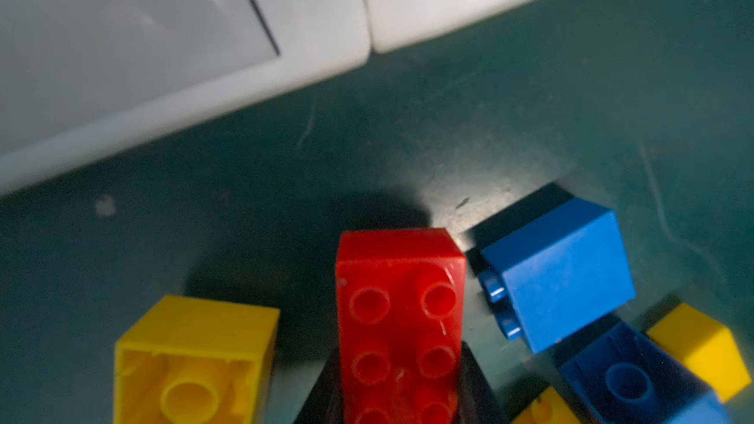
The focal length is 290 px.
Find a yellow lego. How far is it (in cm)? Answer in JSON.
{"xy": [194, 355], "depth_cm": 7.0}
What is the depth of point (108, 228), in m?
0.082
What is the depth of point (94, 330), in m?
0.088
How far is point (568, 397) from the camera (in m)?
0.120
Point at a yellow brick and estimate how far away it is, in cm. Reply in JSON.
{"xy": [554, 406], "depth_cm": 11.2}
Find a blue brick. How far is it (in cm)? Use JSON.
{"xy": [557, 278], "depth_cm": 9.0}
